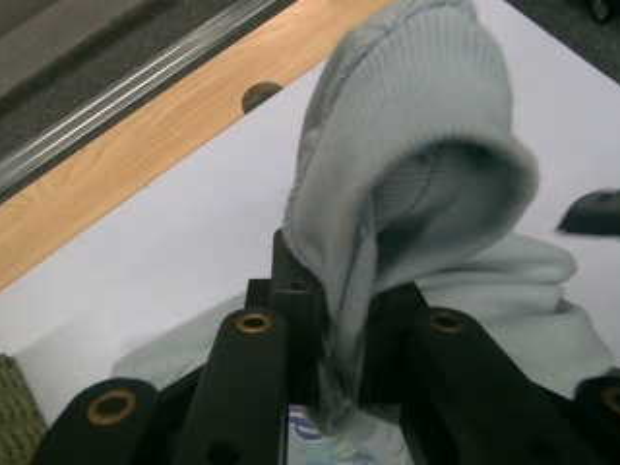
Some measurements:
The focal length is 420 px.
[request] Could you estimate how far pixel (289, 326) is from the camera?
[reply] 3.2 inches
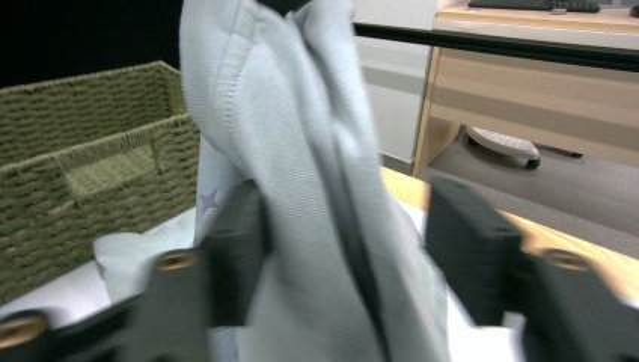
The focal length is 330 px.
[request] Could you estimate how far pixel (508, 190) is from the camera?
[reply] 59.0 inches
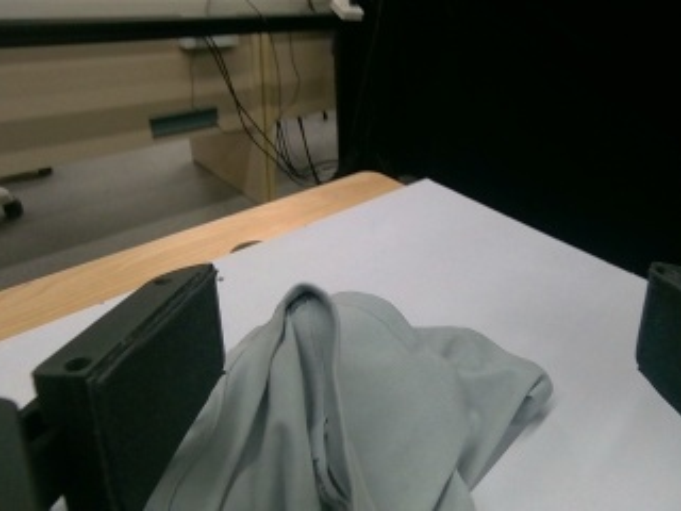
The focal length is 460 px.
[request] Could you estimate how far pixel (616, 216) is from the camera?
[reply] 33.6 inches
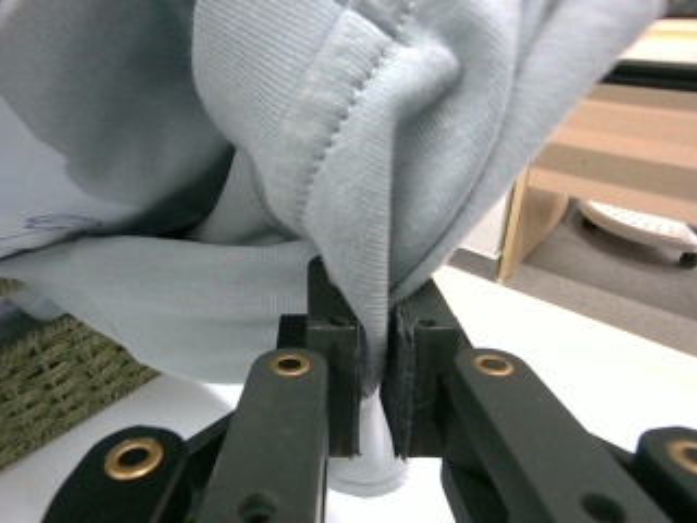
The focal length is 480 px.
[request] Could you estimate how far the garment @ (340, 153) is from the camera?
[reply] 3.0 inches
